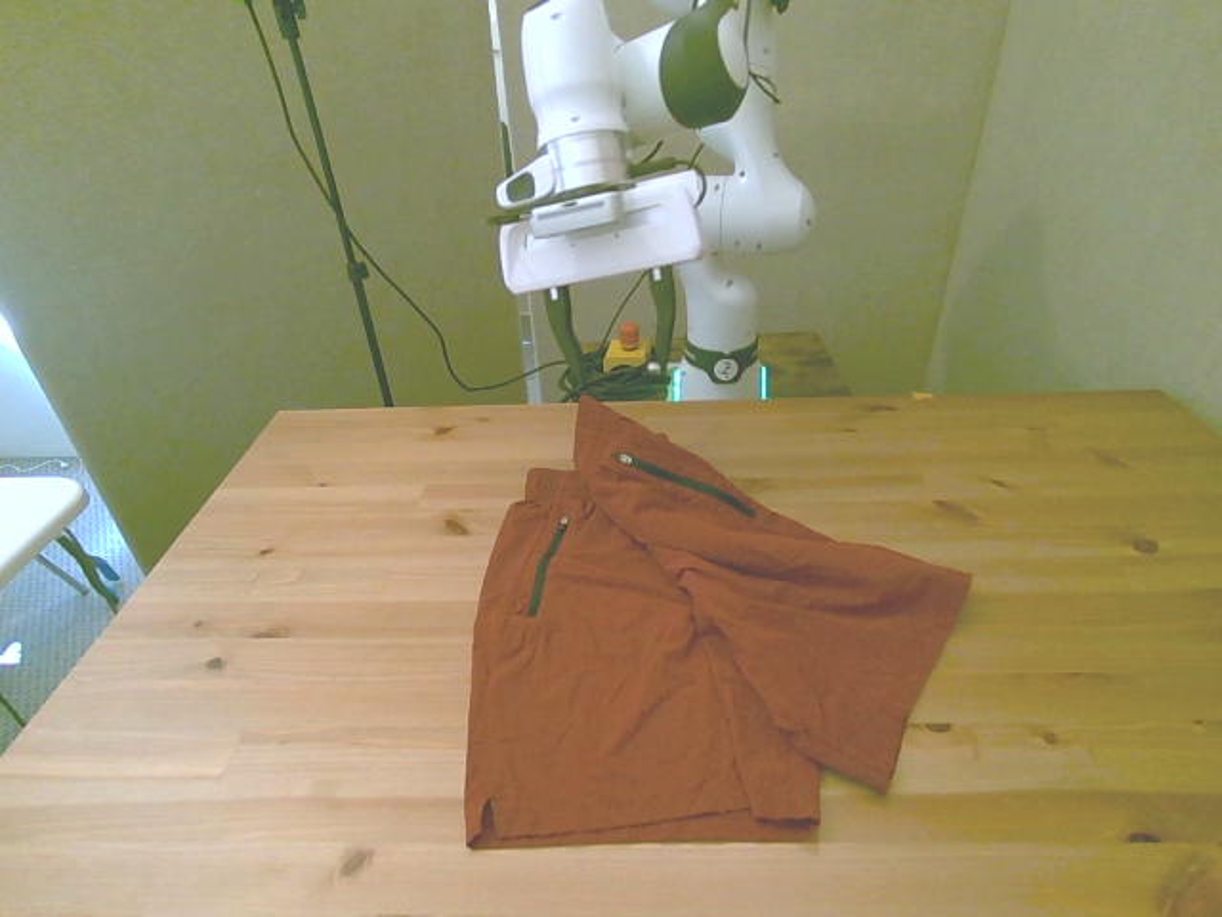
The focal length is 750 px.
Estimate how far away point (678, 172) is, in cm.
68.9
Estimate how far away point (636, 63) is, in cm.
70.4
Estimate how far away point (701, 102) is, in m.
0.69
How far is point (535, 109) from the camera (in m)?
0.69
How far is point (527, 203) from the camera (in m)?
0.72
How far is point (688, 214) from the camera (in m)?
0.68
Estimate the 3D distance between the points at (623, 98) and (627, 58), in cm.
3.5
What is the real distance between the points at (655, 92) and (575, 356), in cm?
25.8
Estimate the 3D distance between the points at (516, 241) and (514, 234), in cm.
0.7
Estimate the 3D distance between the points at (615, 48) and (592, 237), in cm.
19.1
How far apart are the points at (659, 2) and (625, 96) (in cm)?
22.7
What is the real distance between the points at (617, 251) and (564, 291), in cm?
7.1
